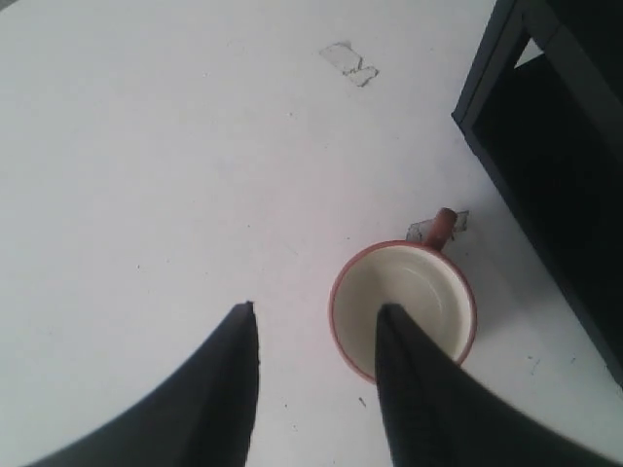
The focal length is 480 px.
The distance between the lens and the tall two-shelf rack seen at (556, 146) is 35 cm.
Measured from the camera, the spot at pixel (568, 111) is 36 cm away.
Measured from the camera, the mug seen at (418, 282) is 35 cm away.
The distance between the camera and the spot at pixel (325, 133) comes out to 39 cm.
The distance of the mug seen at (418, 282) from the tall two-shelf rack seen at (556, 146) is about 14 cm.
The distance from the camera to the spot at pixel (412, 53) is 40 cm.
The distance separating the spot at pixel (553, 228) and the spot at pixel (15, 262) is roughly 43 cm.
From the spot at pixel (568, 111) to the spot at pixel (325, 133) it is 18 cm.
